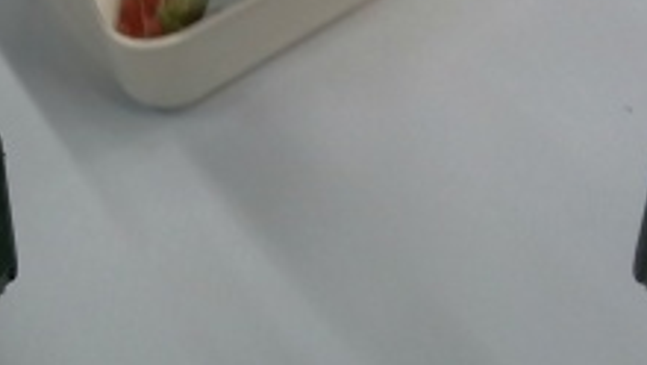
The estimated depth of the surface at column 545, row 342 from the camera is 22.0 cm.
Ranking the surface at column 419, row 119 and the surface at column 216, row 266 by depth, the farther comes out as the surface at column 419, row 119.
Checking the surface at column 436, row 57 against the surface at column 519, row 228, the one with less depth is the surface at column 519, row 228.
In this image, the depth of the surface at column 622, row 130 is roughly 26.5 cm.
Measured from the camera, the surface at column 433, row 322 is 22.1 cm away.
The surface at column 216, row 266 lies at a distance from the surface at column 519, row 228 of about 11.0 cm.
